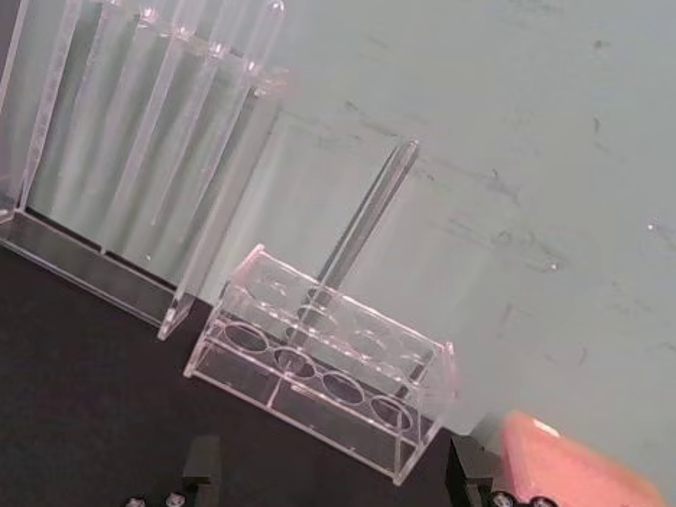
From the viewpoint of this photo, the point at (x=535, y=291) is 16 in away.
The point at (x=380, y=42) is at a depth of 14 in.
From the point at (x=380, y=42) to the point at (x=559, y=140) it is 5 in.
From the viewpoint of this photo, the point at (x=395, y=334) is 17 in away.
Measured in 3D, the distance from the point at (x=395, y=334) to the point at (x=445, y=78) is 7 in.
